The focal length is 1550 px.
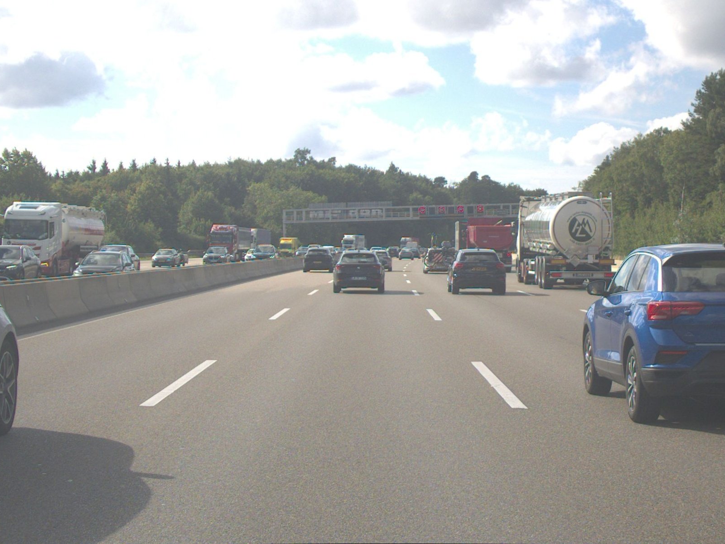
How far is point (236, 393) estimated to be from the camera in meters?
16.3

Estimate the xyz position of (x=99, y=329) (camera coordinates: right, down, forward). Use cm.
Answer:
(-470, 102, 2781)

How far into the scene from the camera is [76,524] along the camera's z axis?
28.2 ft

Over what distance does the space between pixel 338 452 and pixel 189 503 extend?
245cm

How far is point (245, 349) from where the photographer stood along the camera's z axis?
75.3 feet

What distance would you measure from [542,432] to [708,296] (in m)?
1.99

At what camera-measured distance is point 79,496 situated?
31.3 ft

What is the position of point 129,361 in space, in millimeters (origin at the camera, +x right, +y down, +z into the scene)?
(-3074, 1169, 20527)

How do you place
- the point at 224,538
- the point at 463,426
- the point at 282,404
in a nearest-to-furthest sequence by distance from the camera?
1. the point at 224,538
2. the point at 463,426
3. the point at 282,404

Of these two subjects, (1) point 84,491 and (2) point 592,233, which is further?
(2) point 592,233

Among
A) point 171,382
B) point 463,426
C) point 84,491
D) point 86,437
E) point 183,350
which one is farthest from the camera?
point 183,350

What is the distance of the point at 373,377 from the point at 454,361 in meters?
2.85

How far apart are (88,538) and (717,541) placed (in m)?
3.27

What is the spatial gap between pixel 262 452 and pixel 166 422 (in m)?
2.20

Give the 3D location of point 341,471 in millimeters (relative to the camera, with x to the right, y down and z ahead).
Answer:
(-140, 1346, 10555)

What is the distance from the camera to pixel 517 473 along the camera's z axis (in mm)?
10568

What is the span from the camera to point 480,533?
325 inches

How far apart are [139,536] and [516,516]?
2.19m

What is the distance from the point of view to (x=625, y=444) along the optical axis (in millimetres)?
12122

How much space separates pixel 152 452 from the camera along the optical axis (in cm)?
1145

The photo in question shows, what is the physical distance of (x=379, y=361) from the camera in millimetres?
20796

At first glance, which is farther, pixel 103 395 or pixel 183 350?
pixel 183 350

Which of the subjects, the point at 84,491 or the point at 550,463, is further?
the point at 550,463
